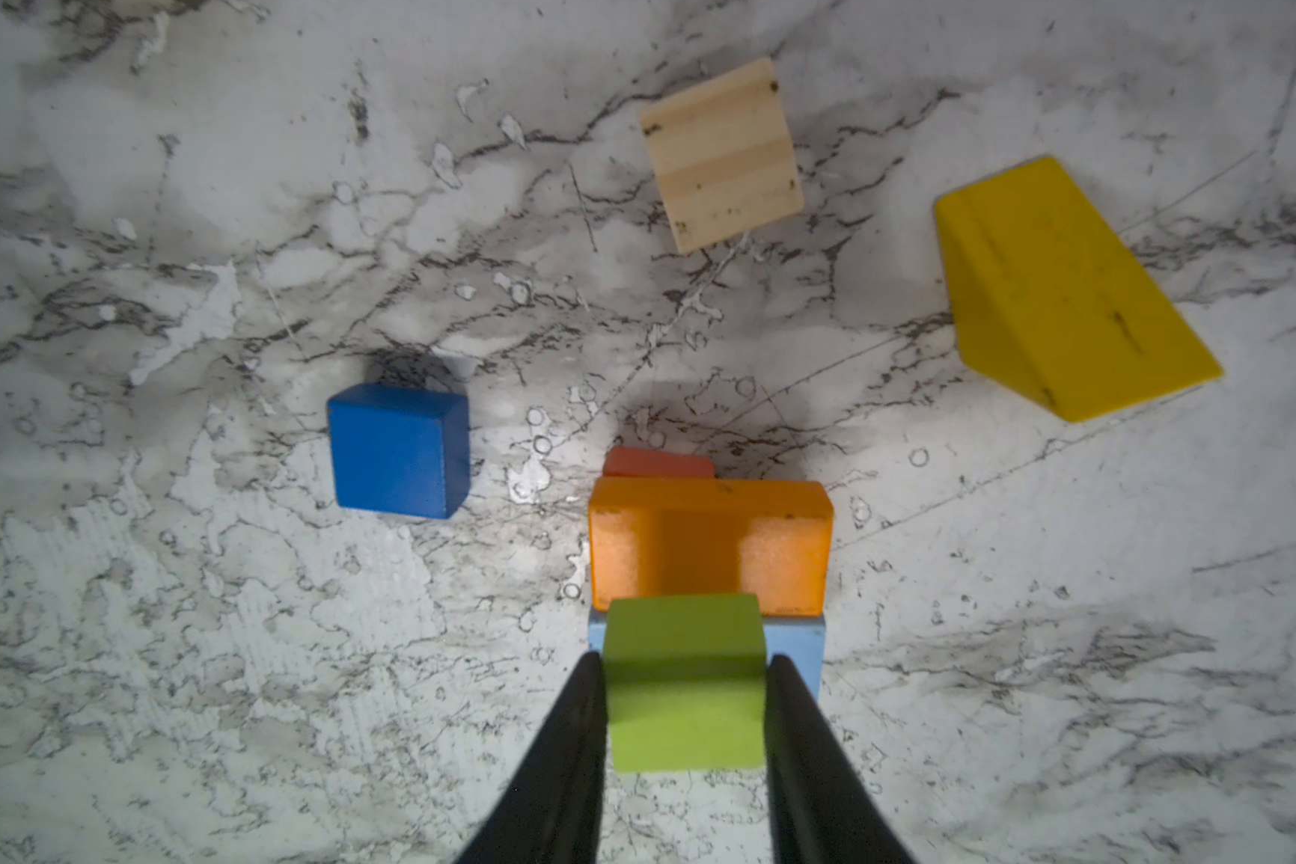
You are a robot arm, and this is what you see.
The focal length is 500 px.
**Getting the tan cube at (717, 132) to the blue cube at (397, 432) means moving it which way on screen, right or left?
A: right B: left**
B

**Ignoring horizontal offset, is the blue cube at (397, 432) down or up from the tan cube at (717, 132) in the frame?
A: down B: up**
A

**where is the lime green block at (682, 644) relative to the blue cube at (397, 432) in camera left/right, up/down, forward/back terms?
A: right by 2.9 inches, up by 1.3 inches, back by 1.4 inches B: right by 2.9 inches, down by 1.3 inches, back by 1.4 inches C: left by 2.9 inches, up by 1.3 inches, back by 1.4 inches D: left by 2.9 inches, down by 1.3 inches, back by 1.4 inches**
B

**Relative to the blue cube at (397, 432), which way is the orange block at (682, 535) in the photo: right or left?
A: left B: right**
B

